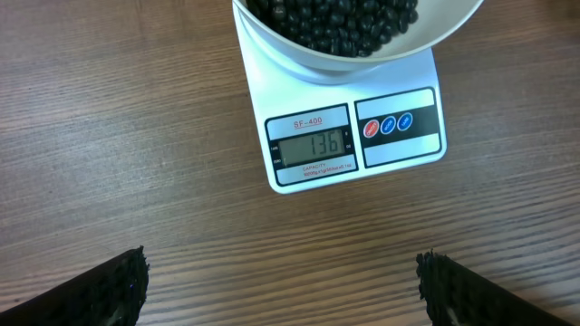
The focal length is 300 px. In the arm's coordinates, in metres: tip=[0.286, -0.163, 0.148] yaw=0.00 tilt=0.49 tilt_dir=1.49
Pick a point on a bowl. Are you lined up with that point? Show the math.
Bowl: pixel (444, 14)
Where the gripper would land: (281, 208)
Offset right in the image ≈ 0.098 m
Offset up in the image ≈ 0.130 m
Image right, in the arm's axes = (cos(yaw), sin(yaw)) = (cos(0.00), sin(0.00)) = (1.000, 0.000)
Image up, in the arm's axes = (-sin(yaw), cos(yaw)) = (0.000, 1.000)
Move = offset right × image right + offset up × image up = 0.098 × (1.000, 0.000) + 0.130 × (0.000, 1.000) = (0.098, 0.130) m
Goal = tip + move = (0.286, -0.163) + (0.098, 0.130) = (0.384, -0.033) m
Distance to move = √(0.098² + 0.130²) = 0.163 m
Lined up (within 0.02 m)? 0.163 ≥ 0.02, so no
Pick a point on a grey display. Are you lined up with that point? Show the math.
Grey display: pixel (311, 148)
Where the gripper would land: (281, 208)
Offset right in the image ≈ 0.023 m
Offset up in the image ≈ 0.050 m
Image right, in the arm's axes = (cos(yaw), sin(yaw)) = (cos(0.00), sin(0.00)) = (1.000, 0.000)
Image up, in the arm's axes = (-sin(yaw), cos(yaw)) = (0.000, 1.000)
Move = offset right × image right + offset up × image up = 0.023 × (1.000, 0.000) + 0.050 × (0.000, 1.000) = (0.023, 0.050) m
Goal = tip + move = (0.286, -0.163) + (0.023, 0.050) = (0.309, -0.113) m
Distance to move = √(0.023² + 0.050²) = 0.055 m
Lined up (within 0.02 m)? 0.055 ≥ 0.02, so no
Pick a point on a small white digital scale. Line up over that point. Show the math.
Small white digital scale: pixel (355, 129)
Where the gripper would land: (281, 208)
Offset right in the image ≈ 0.058 m
Offset up in the image ≈ 0.065 m
Image right, in the arm's axes = (cos(yaw), sin(yaw)) = (cos(0.00), sin(0.00)) = (1.000, 0.000)
Image up, in the arm's axes = (-sin(yaw), cos(yaw)) = (0.000, 1.000)
Move = offset right × image right + offset up × image up = 0.058 × (1.000, 0.000) + 0.065 × (0.000, 1.000) = (0.058, 0.065) m
Goal = tip + move = (0.286, -0.163) + (0.058, 0.065) = (0.344, -0.098) m
Distance to move = √(0.058² + 0.065²) = 0.087 m
Lined up before moving (within 0.02 m)? 0.087 ≥ 0.02, so no
